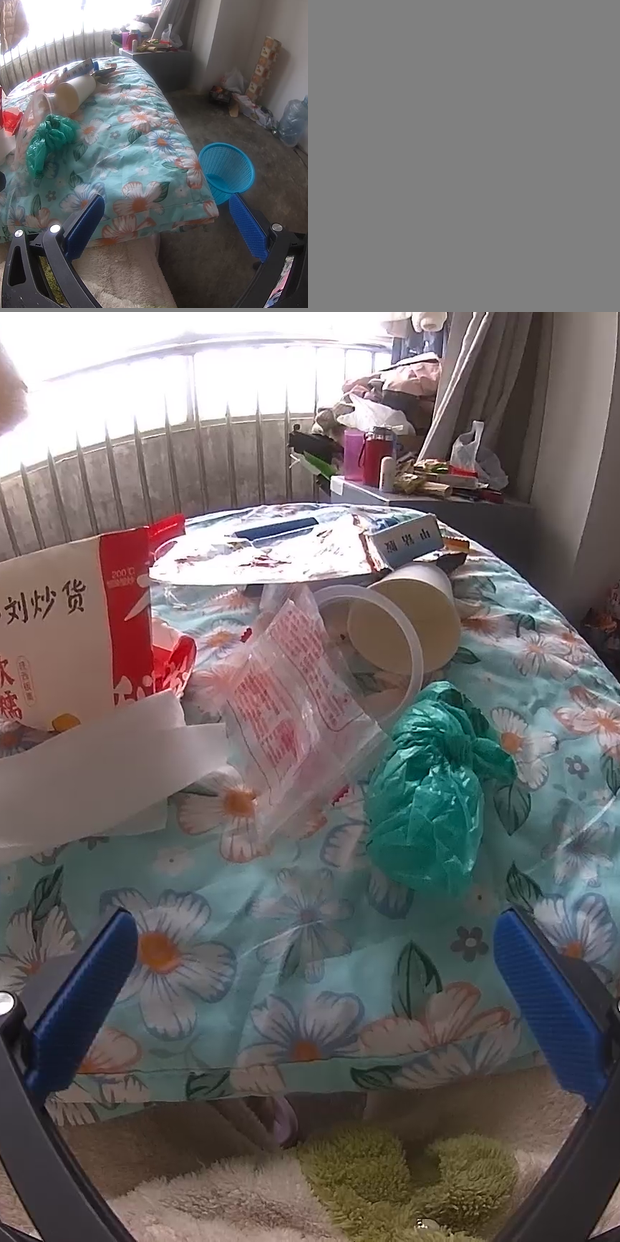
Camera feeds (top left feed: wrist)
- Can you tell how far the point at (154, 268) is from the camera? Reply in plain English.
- The point at (154, 268) appears at a camera distance of 20.1 cm.
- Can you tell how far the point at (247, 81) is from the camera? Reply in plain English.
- The point at (247, 81) appears at a camera distance of 124.9 cm.
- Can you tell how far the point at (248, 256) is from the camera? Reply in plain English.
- The point at (248, 256) appears at a camera distance of 48.2 cm.
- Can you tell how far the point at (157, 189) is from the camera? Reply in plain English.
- The point at (157, 189) appears at a camera distance of 19.8 cm.
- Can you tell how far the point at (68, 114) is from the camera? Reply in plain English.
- The point at (68, 114) appears at a camera distance of 28.7 cm.
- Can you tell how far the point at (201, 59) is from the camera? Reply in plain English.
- The point at (201, 59) appears at a camera distance of 120.3 cm.
